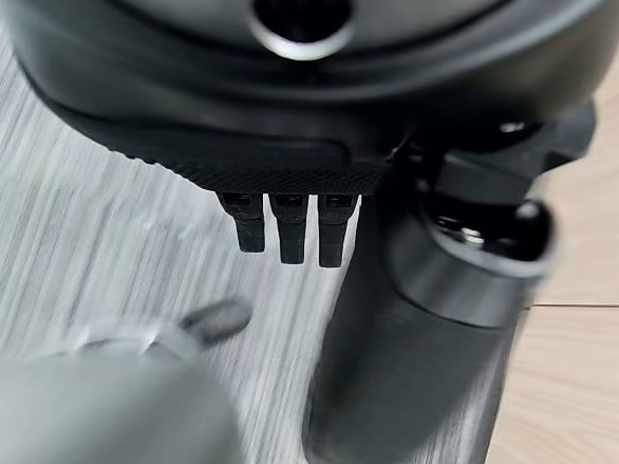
If you measured from the camera, how much farther would point (380, 453) be than point (302, 88)? [meters] Leave out the unit.
0.040

Pick the farther one: point (594, 202) or point (411, 428).
point (594, 202)

Point (278, 189) vs point (16, 65): is the first one farther from the camera?
Nope

Length of the straight line joining point (545, 312) and point (411, 428)? [meters] Leave out the unit.
0.632

What's the range from the camera to point (545, 312)? [meters] Leave out the unit.
0.554

Give an estimate of the distance between point (302, 88) and point (16, 65). [meters] Leave out the unit.
0.674

Kindly provide the distance between point (380, 453) and point (594, 202). [meters] Leave out the unit.
0.626

